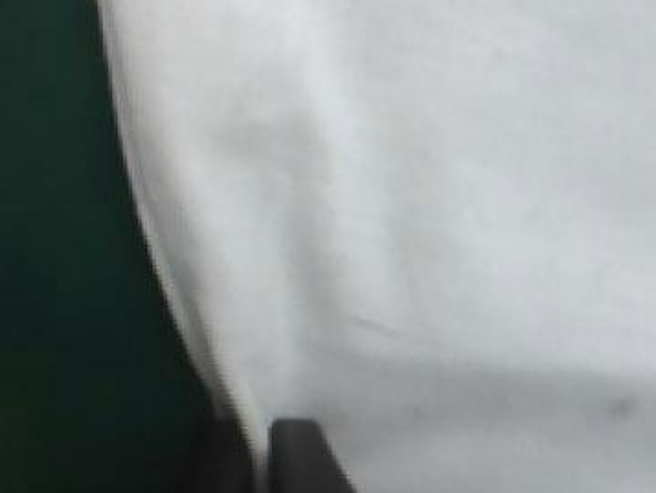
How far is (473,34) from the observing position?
0.357 ft

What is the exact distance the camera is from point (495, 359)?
0.115m

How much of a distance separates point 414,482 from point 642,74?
5.8 cm

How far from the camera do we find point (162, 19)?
0.329 feet

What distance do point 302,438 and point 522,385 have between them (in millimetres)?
29

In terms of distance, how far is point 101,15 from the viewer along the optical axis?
0.098 meters

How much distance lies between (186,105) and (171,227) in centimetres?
1.4

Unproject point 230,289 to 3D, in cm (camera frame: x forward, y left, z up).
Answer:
(10.8, 1.2, -0.5)

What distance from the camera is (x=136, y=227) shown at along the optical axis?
10.4 centimetres

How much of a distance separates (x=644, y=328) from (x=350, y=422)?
3.9cm

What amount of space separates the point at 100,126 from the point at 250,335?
3.1 centimetres

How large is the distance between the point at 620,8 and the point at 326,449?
6.2 cm

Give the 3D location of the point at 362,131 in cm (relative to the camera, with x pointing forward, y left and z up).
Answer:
(10.8, -0.4, 1.4)

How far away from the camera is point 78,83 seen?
0.322 ft

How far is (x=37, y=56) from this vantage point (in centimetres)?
9.7

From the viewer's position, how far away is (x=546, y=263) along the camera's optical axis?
115 mm

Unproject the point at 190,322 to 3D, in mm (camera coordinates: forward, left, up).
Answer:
(108, 17, -9)

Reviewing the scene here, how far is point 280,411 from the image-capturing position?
11.4cm
